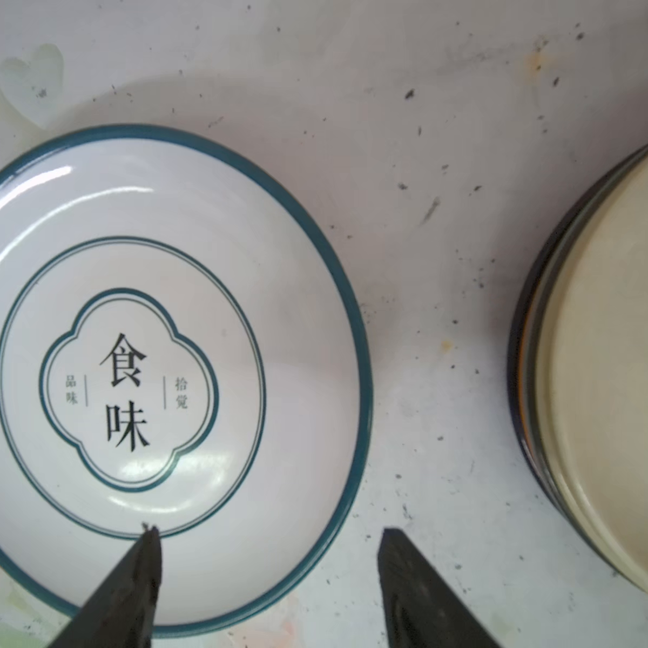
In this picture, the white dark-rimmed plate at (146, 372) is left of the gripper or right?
left
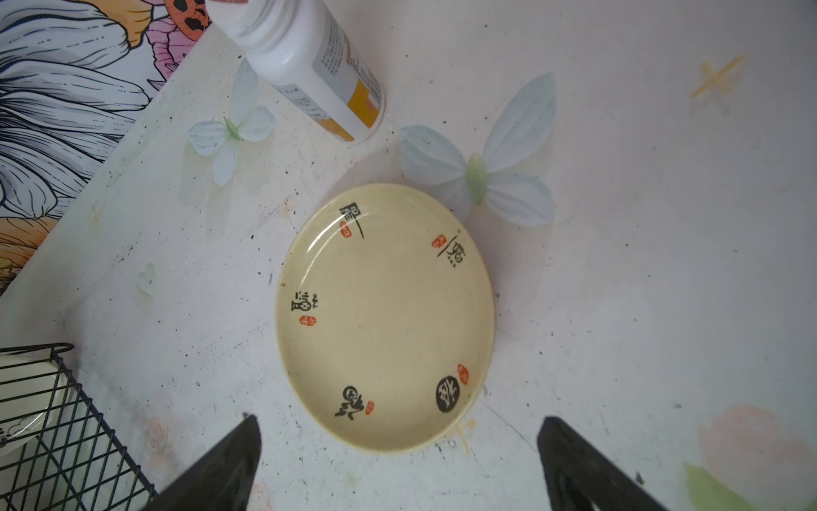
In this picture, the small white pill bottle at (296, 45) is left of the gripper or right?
left
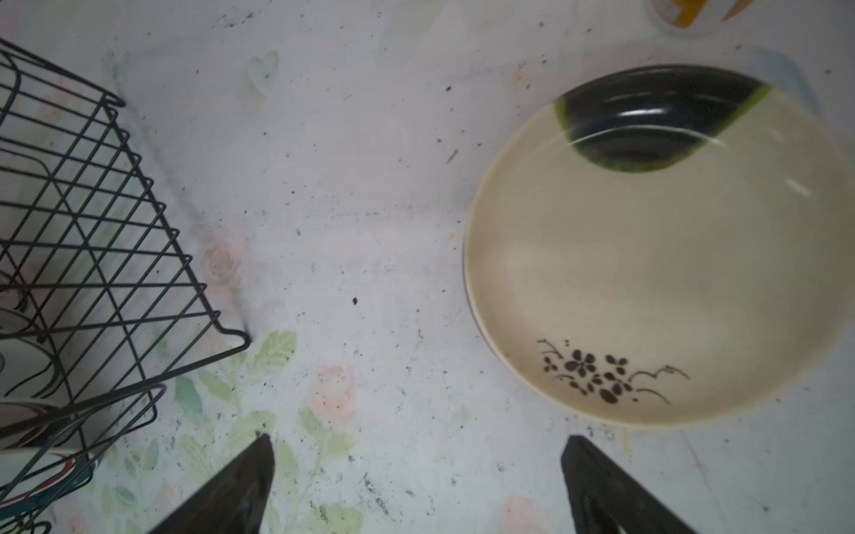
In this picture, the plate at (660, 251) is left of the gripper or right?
right
